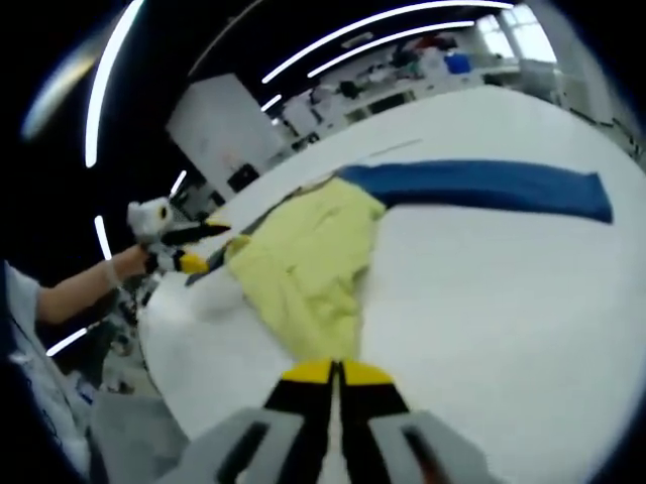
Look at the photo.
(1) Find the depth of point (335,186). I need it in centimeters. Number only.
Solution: 37.4
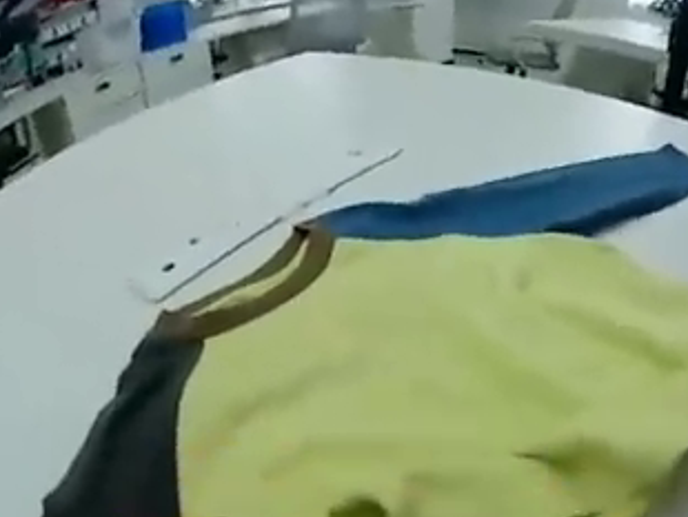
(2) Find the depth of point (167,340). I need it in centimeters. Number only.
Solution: 27.1
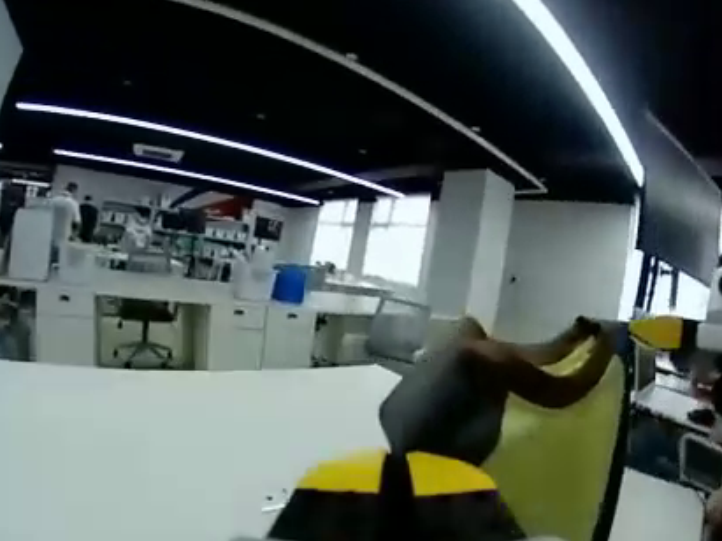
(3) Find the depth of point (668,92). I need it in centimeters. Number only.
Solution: 192.5
